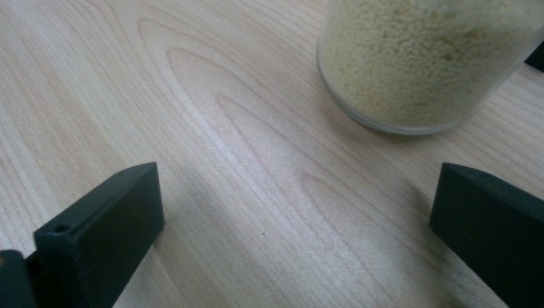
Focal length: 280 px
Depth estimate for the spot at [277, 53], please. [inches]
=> 5.6 inches
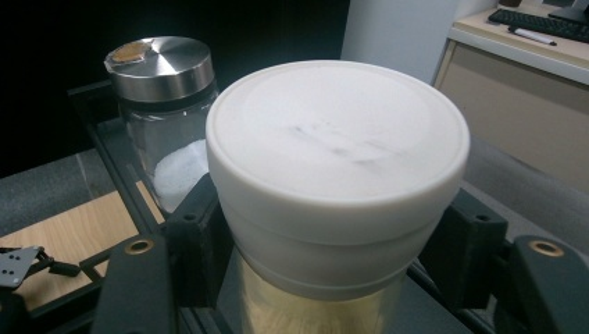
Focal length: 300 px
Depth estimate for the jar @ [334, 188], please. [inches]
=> 2.1 inches
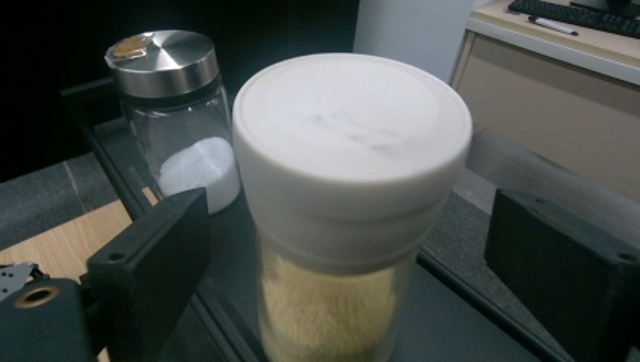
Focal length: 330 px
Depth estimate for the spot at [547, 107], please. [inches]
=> 48.1 inches
